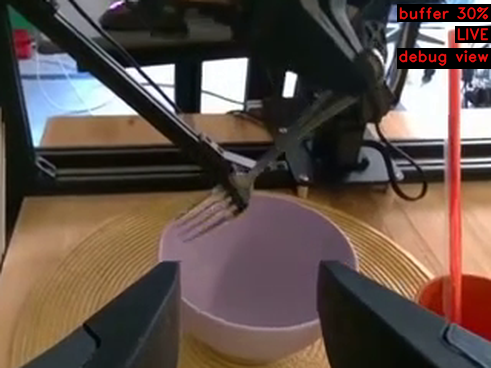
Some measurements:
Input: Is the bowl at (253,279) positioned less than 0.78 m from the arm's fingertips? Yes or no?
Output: yes
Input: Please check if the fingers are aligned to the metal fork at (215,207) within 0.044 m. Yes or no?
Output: no
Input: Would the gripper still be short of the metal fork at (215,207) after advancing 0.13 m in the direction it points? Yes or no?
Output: yes
